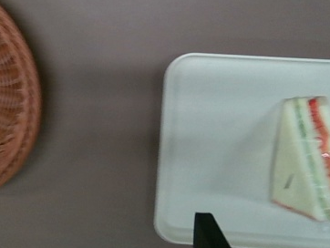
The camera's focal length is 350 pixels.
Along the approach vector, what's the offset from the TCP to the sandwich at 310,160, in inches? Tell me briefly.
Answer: Close to 8.7 inches.
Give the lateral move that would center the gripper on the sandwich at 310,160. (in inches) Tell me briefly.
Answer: 8.9 inches to the right, roughly.
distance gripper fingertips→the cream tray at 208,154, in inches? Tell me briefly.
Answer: Approximately 12.9 inches.
